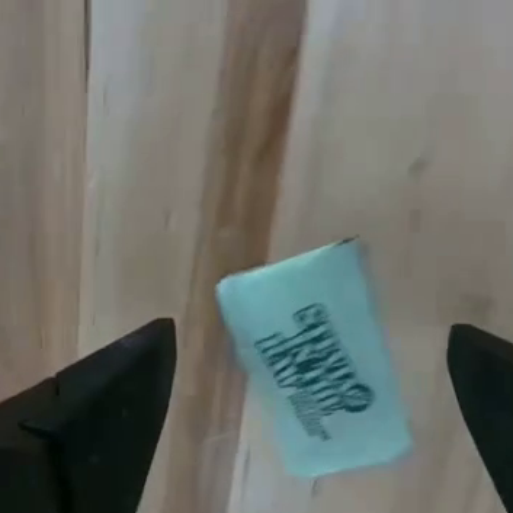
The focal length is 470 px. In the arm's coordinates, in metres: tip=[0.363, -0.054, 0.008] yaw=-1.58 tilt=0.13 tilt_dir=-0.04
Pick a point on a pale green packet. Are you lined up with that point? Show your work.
Pale green packet: pixel (316, 361)
Spot straight below the gripper: (312, 315)
Offset right in the image ≈ 0.001 m
Offset up in the image ≈ -0.014 m
Image right, in the arm's axes = (cos(yaw), sin(yaw)) = (cos(-1.58), sin(-1.58)) = (-0.009, -1.000)
Image up, in the arm's axes = (-sin(yaw), cos(yaw)) = (1.000, -0.009)
Move = offset right × image right + offset up × image up = 0.001 × (-0.009, -1.000) + (-0.014) × (1.000, -0.009) = (-0.014, -0.001) m
New position = tip + move = (0.363, -0.054) + (-0.014, -0.001) = (0.349, -0.055) m
Distance to move = √((-0.014)² + (-0.001)²) = 0.014 m
Lined up (within 0.02 m)? 0.014 < 0.02, so yes
